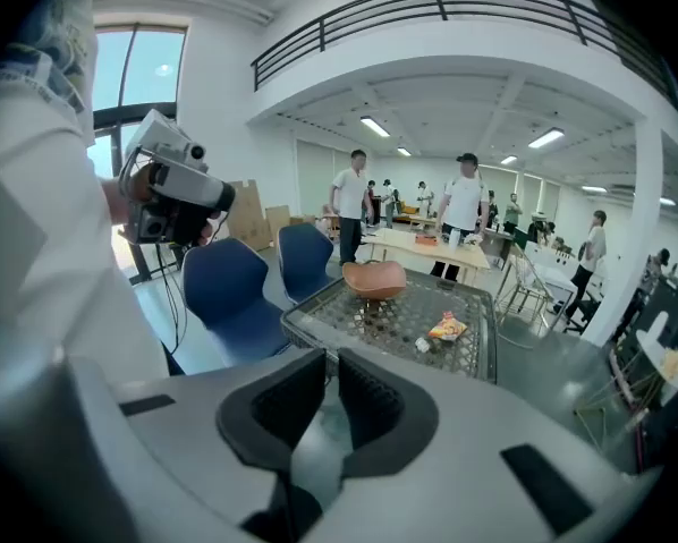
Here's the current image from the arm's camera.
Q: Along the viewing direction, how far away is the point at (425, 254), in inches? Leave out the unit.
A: 65.1
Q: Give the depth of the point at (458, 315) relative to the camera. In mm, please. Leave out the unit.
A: 540
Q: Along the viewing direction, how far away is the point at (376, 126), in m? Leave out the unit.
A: 2.664
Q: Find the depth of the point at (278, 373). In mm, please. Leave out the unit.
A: 73
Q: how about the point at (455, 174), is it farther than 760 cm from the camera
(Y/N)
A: N
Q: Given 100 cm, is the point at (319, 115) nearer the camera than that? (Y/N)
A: N
